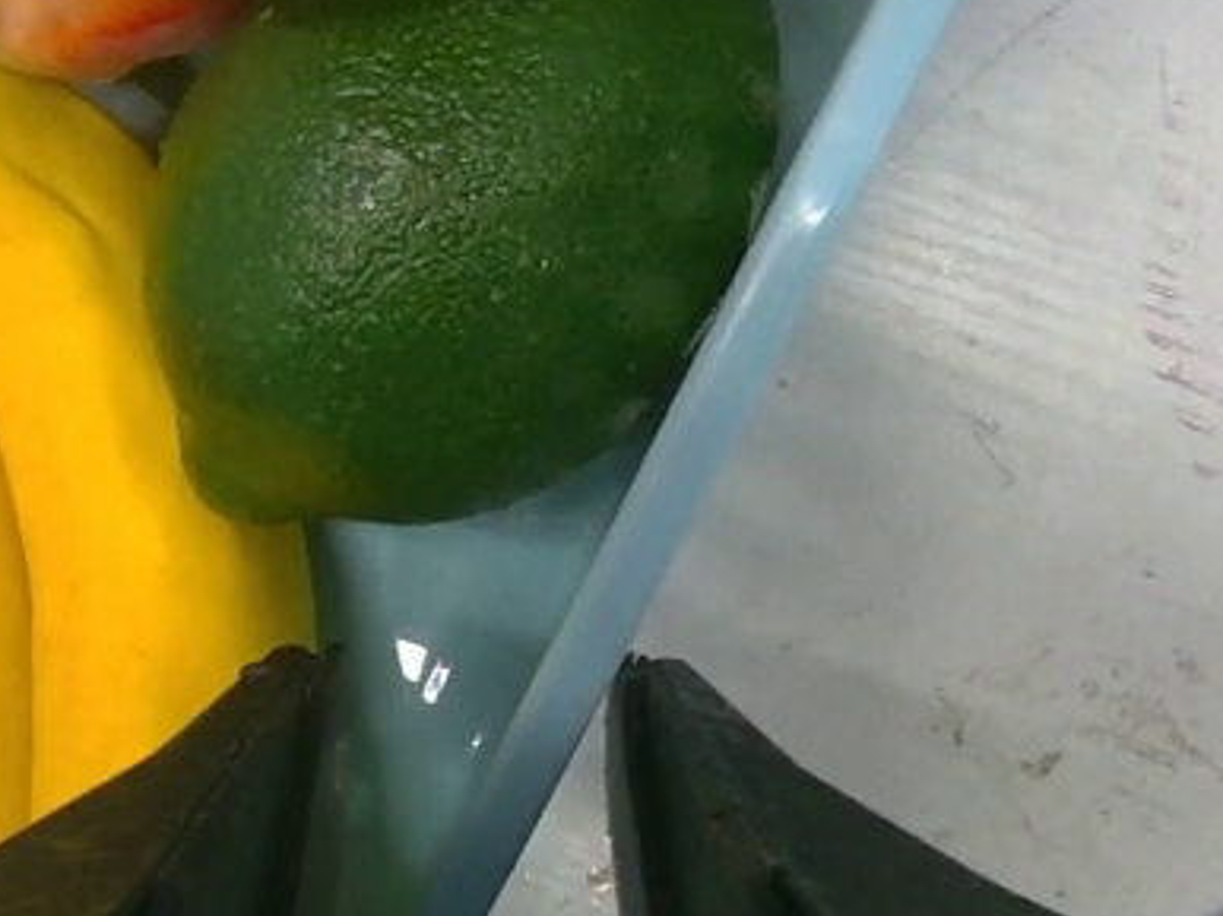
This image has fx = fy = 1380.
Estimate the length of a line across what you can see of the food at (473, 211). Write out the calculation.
Actual span: about 6.9 cm
Endpoints: (156, 319), (774, 110)
Span in the image = sqrt((774 - 156)^2 + (319 - 110)^2) = 652 px
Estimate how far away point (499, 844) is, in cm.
12.2
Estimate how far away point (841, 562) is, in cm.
19.1
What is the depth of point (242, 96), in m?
0.139
